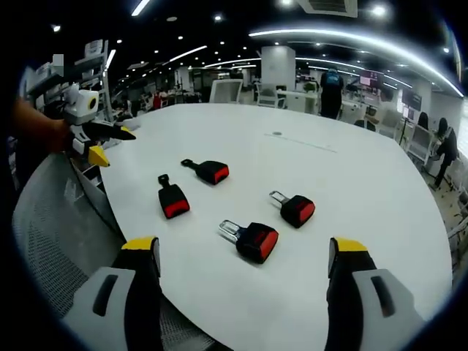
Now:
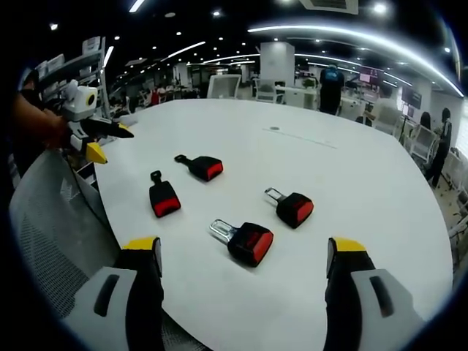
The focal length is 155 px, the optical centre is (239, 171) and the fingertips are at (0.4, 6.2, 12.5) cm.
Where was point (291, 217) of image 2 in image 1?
[294, 218]
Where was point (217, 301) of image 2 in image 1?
[226, 297]
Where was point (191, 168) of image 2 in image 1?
[199, 172]
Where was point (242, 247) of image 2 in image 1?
[250, 245]
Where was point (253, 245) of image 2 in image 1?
[260, 242]
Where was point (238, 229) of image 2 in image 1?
[245, 229]
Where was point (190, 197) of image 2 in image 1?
[199, 199]
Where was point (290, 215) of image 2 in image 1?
[293, 216]
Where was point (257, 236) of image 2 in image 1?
[263, 235]
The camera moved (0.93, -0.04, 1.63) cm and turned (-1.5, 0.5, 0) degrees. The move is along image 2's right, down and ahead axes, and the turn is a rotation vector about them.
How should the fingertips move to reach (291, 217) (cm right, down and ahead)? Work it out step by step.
In image 1: (294, 218)
Lens distortion: small
With the camera's turn undone = (294, 218) rotated by (1.5, -0.5, 0) degrees = (292, 213)
Parallax in y = 213 − 217 = -4 px, too small to triangulate
Depth by eye ≈ 21.8 cm
Right of the camera ≈ 7.9 cm
Down from the camera ≈ 6.9 cm
Offset = (right, down, depth) − fingertips = (7.9, 6.9, 21.8) − (0.4, 6.2, 12.5) = (7.5, 0.7, 9.3) cm
Would the fingertips close on that exact spot? no
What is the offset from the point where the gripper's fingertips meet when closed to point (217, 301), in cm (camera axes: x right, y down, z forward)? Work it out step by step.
In image 1: (226, 297)
Lens distortion: too large to triangulate
Depth by eye ≈ 13.4 cm
Right of the camera ≈ -2.6 cm
Down from the camera ≈ 15.4 cm
Offset = (right, down, depth) − fingertips = (-2.6, 15.4, 13.4) − (0.4, 6.2, 12.5) = (-3.0, 9.2, 0.9) cm
Would the fingertips close on that exact spot? no
